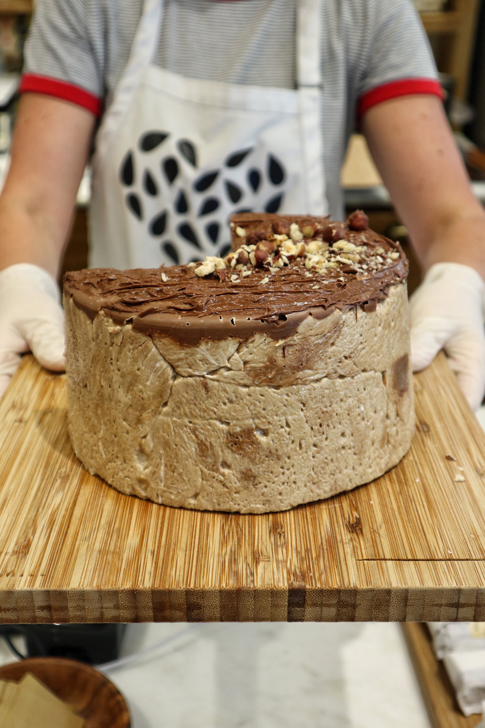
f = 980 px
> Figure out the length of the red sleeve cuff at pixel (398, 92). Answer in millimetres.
150 millimetres.
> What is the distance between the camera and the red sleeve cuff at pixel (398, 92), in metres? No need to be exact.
1.78 metres.
